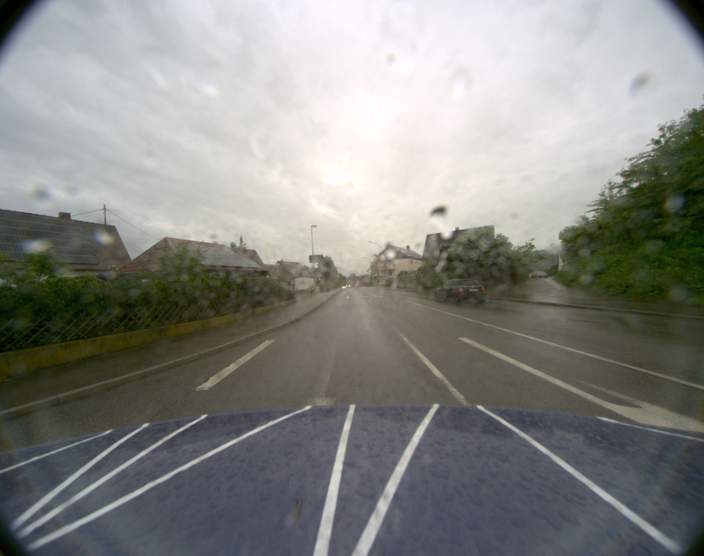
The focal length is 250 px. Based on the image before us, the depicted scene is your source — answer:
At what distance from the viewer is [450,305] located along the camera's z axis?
14.2 m

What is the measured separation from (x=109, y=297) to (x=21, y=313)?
1314 mm

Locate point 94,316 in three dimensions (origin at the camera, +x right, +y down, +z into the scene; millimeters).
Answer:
(-5942, 818, 5672)

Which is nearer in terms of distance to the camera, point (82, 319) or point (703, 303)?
point (82, 319)

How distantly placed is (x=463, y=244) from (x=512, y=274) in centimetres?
481

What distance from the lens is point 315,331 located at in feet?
26.6

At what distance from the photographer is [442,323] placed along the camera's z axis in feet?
28.7

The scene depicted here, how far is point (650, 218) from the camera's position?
13796mm

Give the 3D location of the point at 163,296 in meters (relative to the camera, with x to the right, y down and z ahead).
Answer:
(-5.33, 0.45, 6.93)

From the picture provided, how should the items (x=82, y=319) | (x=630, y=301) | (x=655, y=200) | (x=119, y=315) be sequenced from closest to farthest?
(x=82, y=319)
(x=119, y=315)
(x=630, y=301)
(x=655, y=200)

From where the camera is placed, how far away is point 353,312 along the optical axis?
1272cm

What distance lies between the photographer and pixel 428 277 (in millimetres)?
28846

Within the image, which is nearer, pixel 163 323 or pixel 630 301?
pixel 163 323

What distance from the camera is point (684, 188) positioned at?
10.7m

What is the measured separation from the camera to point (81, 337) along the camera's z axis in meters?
5.27

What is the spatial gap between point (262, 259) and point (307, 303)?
41.7m

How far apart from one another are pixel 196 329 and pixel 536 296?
18.6m

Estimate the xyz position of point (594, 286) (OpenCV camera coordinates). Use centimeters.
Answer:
(1406, 32, 1439)

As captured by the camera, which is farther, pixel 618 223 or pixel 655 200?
pixel 618 223

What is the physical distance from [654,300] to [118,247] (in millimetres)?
38894

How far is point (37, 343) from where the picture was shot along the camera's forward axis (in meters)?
4.73

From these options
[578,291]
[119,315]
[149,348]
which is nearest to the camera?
[119,315]

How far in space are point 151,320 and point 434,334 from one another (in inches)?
314
